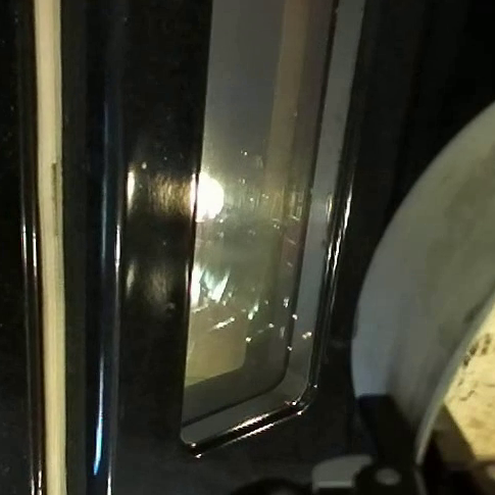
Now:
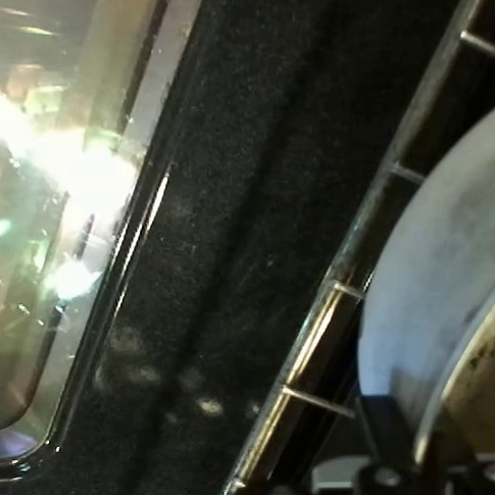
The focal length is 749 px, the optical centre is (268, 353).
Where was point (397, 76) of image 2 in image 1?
[461, 88]
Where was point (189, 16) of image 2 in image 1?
[341, 109]
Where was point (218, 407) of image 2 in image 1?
hidden
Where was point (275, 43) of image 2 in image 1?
[391, 104]
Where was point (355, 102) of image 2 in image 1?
[440, 115]
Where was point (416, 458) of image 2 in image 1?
on the gripper
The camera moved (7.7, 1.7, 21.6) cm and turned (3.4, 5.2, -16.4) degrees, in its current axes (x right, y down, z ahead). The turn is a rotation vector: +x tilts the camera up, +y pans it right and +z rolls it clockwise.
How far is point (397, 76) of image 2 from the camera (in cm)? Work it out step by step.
In image 1: (461, 88)
Lens distortion: small
With the camera's turn undone = (461, 88) rotated by (-3.4, -5.2, 16.4) degrees = (446, 195)
Shift in y = 195 - 76 = 119 px
Pixels from centre = 195 - 353 = -158 px
Depth = (focal length × move down - pixels from centre × move ahead) / shift = (749 × 1.7 - (-158) × 21.6) / 119 = (1273.3 - (-3412.8)) / 119 = 4686.1 / 119 = 39.4 cm
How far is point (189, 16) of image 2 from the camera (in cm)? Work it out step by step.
In image 1: (341, 109)
Lens distortion: small
With the camera's turn undone = (341, 109) rotated by (-3.4, -5.2, 16.4) degrees = (331, 179)
Shift in y = 179 - 16 = 163 px
Pixels from centre = 179 - 353 = -174 px
Depth = (focal length × move down - pixels from centre × move ahead) / shift = (749 × 1.7 - (-174) × 21.6) / 163 = (1273.3 - (-3758.4)) / 163 = 5031.7 / 163 = 30.9 cm
